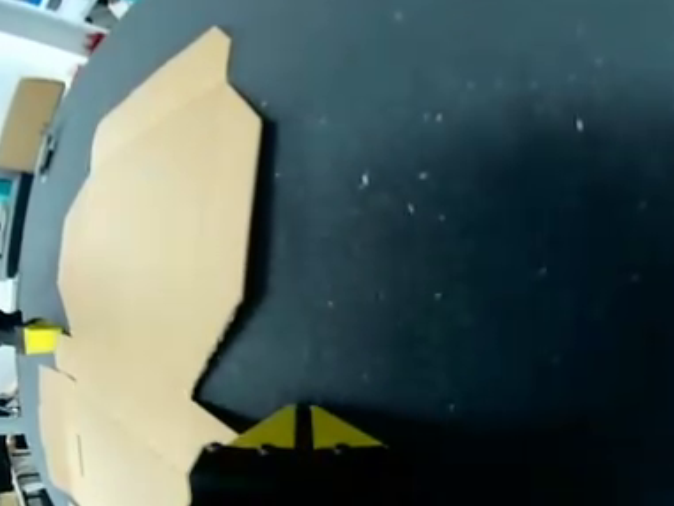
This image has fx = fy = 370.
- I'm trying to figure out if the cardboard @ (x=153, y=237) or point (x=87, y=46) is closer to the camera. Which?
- the cardboard @ (x=153, y=237)
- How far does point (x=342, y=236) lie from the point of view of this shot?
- roughly 103 millimeters
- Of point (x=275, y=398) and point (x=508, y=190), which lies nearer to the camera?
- point (x=508, y=190)
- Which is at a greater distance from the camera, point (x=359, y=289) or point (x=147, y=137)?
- point (x=147, y=137)
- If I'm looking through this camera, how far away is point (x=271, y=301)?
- roughly 115 millimeters
